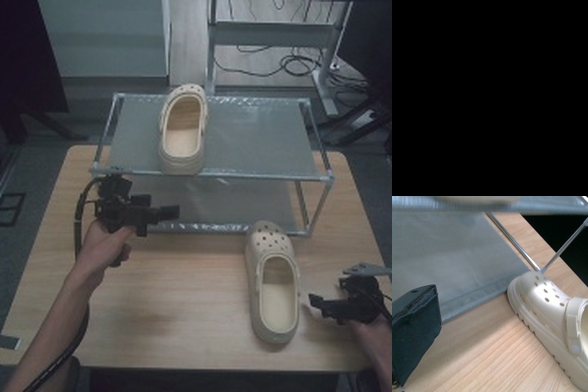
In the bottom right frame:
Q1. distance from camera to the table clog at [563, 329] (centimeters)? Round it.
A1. I'd estimate 29 centimeters.

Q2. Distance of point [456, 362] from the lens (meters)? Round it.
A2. The camera is 0.26 meters from point [456, 362].

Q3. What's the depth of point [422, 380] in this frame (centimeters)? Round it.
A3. The depth is 23 centimeters.

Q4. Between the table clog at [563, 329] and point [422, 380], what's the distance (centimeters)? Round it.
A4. It's about 22 centimeters.

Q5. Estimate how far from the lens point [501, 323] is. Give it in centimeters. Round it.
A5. Roughly 32 centimeters.

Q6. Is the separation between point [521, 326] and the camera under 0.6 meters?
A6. yes

